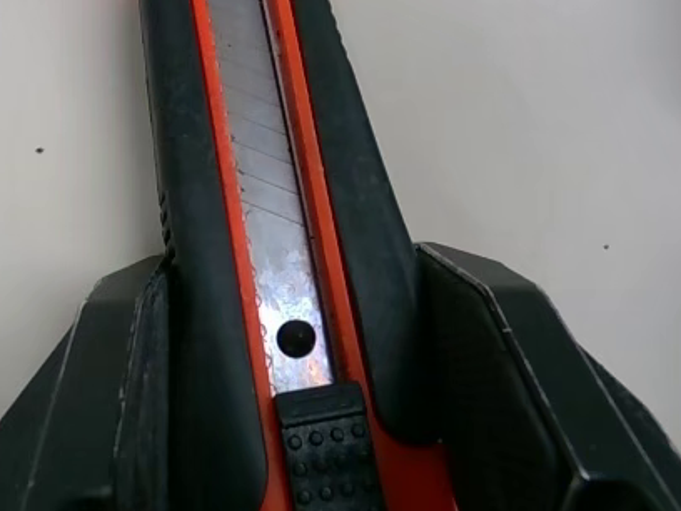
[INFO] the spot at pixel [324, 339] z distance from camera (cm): 8.4
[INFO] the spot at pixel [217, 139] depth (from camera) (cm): 8.9
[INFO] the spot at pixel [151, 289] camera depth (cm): 7.3
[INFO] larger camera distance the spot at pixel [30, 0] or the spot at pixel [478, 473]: spot at pixel [30, 0]
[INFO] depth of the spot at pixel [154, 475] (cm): 6.5
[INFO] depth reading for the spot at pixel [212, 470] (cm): 7.4
